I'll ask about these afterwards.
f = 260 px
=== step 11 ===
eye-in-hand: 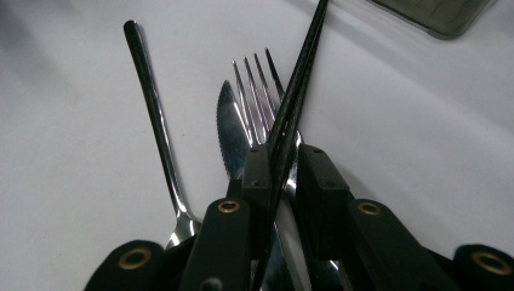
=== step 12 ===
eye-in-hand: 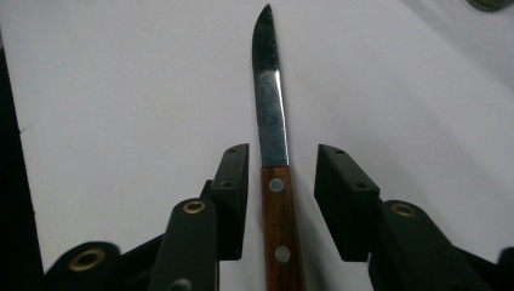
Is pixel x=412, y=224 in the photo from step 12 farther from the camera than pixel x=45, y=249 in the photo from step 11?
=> no
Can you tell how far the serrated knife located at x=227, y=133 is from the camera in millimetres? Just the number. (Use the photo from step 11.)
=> 132
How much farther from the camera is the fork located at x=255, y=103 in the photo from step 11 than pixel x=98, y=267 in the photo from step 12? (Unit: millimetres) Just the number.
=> 87
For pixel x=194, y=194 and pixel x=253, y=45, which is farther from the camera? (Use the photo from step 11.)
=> pixel x=253, y=45
